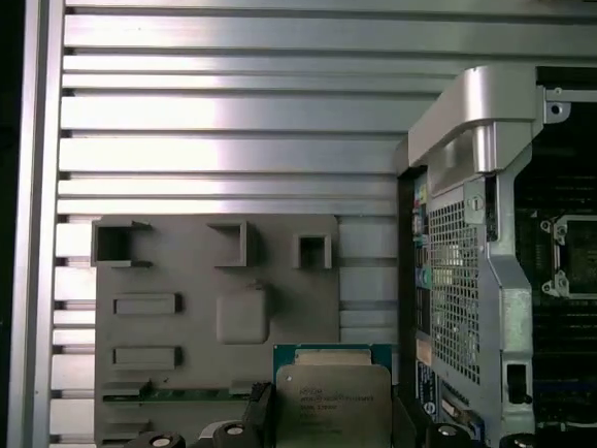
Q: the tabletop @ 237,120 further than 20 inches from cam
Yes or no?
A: No
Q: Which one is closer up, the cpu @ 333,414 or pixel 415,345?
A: The cpu @ 333,414
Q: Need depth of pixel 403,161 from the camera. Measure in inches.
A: 13.7 inches
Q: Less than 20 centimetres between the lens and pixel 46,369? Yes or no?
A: No
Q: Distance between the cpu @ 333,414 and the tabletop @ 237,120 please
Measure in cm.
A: 30.3 centimetres
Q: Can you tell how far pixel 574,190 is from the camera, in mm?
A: 363 millimetres
